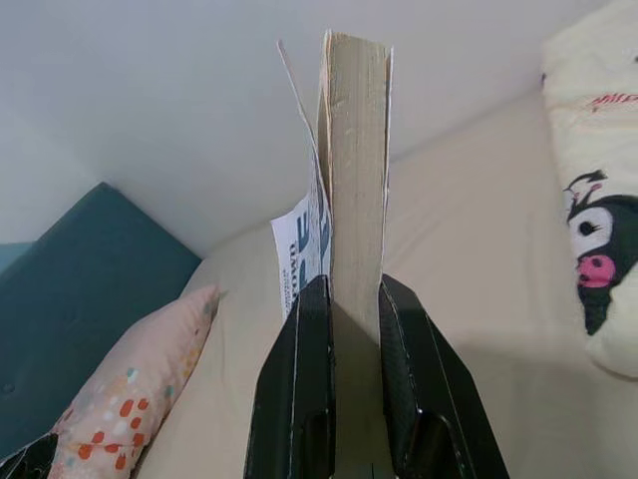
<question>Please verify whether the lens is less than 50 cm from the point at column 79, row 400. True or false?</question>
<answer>false</answer>
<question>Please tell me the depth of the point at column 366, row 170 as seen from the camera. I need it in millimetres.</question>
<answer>106</answer>
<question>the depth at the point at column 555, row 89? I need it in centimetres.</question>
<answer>69.7</answer>
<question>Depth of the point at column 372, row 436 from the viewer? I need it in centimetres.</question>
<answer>8.6</answer>
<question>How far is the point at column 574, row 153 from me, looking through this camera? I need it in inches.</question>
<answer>22.3</answer>
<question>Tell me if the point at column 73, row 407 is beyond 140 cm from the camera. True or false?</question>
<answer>false</answer>
